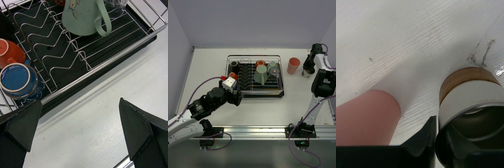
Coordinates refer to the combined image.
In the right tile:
left shift needed to align gripper with the pink tumbler at (350, 118)?
yes
Depth of the pink tumbler at (350, 118) from the viewer (millimeters)? Roughly is fine. Digits only.
127
